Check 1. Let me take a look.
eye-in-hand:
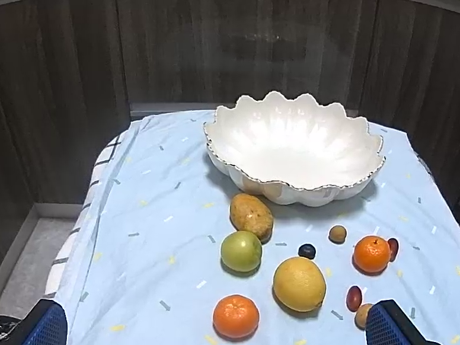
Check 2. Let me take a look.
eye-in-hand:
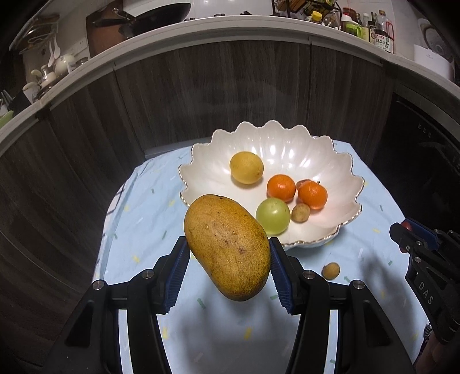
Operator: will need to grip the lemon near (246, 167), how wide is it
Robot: 2.2 in.
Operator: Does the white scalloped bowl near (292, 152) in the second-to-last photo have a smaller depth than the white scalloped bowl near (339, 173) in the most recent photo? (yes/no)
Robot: No.
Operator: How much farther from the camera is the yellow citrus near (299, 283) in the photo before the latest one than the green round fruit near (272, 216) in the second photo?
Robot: 5.5 in.
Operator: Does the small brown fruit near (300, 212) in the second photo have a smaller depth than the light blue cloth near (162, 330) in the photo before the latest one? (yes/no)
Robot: Yes.
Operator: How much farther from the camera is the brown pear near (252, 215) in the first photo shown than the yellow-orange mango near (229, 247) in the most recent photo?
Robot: 14.1 in.
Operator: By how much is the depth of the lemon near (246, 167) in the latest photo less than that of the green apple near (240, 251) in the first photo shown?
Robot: 5.0 in.
